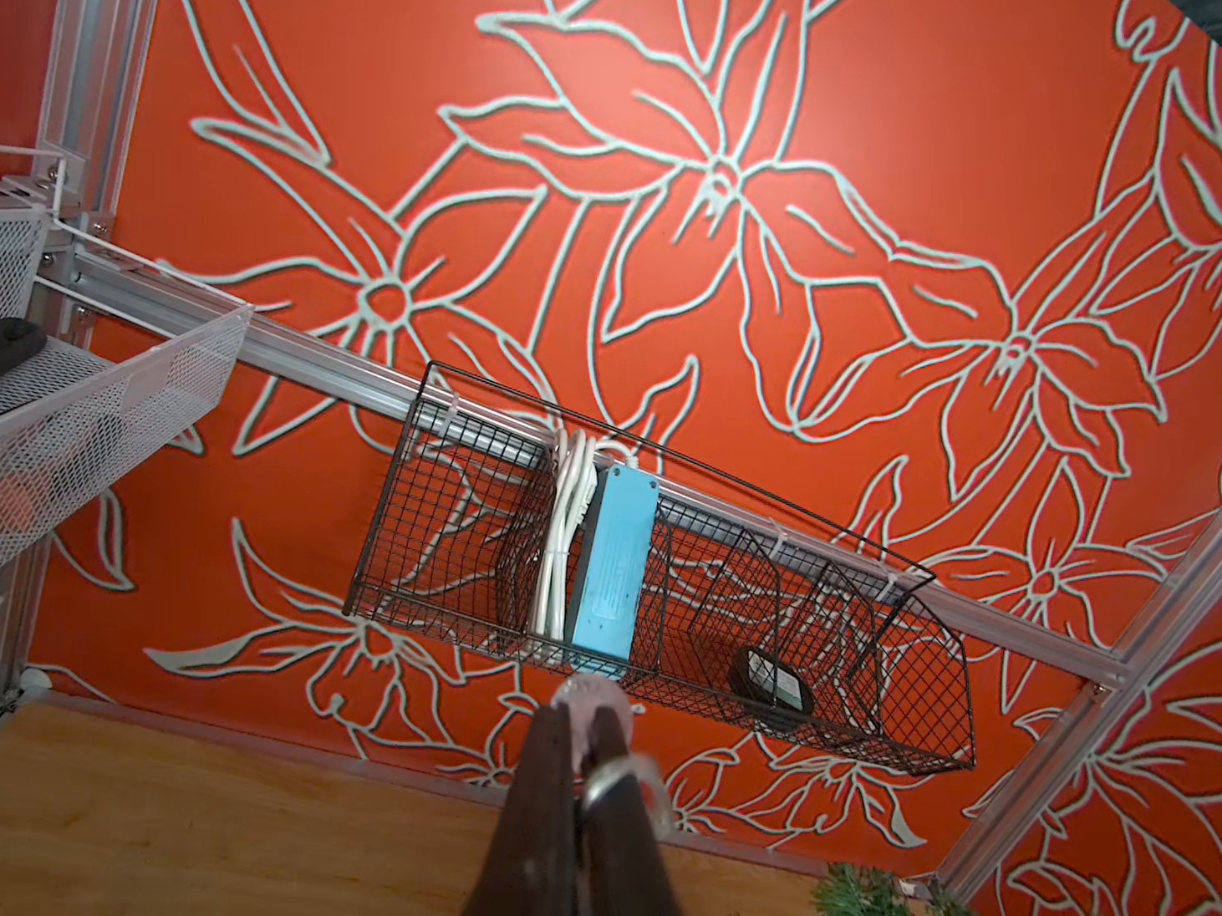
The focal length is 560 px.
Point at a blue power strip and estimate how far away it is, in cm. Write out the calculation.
Position in the image: (620, 515)
Endpoints: (581, 555), (645, 566)
Apparent size = √((645 − 581)² + (566 − 555)²) = 65 px
Real size ≈ 5.5 cm
Depth = focal length × real size / apparent size = 560 × 5.5 / 65 = 47.4 cm
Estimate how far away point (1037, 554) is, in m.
0.66
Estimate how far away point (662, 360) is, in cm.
51.9
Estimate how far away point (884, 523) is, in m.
0.62
